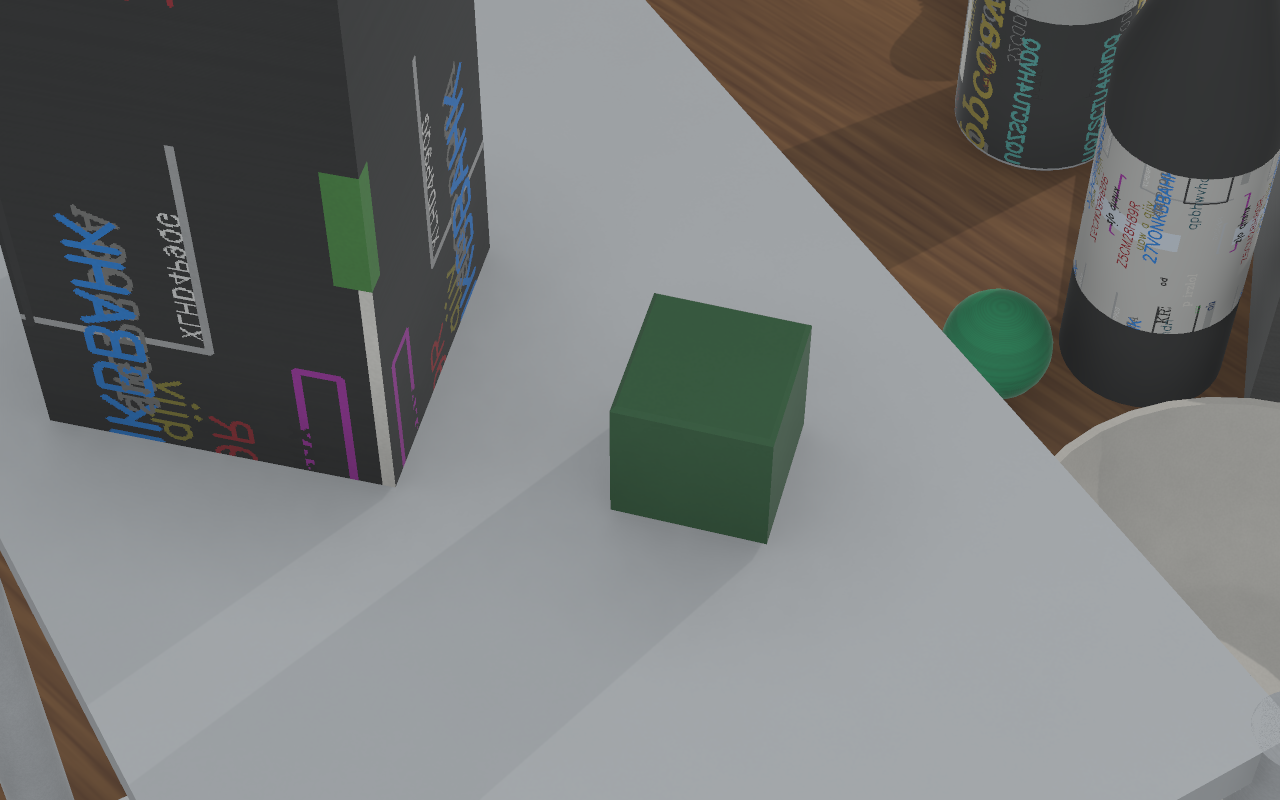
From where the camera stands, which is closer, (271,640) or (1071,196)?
(271,640)

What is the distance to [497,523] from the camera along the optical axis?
1.614 ft

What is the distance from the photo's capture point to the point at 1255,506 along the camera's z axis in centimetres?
82.5

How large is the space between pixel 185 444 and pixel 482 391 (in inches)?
2.48

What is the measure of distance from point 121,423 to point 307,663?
0.071 meters

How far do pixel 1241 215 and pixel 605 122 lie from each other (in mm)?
317

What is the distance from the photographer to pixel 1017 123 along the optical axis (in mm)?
935

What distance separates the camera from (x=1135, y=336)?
33.47 inches

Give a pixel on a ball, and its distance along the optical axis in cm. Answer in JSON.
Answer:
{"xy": [1002, 339], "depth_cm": 85.0}

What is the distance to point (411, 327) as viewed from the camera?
48.6 centimetres

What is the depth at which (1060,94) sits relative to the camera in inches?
36.21

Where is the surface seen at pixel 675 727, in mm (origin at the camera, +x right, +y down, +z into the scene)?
(7, 62, 460)

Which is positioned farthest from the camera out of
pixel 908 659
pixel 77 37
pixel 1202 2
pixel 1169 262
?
pixel 1169 262

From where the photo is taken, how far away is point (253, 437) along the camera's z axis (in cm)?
49.5

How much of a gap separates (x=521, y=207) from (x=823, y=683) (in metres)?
0.143

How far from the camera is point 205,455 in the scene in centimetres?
50.3

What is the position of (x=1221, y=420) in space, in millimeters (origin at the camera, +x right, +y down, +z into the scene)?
(196, 7, 818)

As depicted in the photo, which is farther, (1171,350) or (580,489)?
(1171,350)
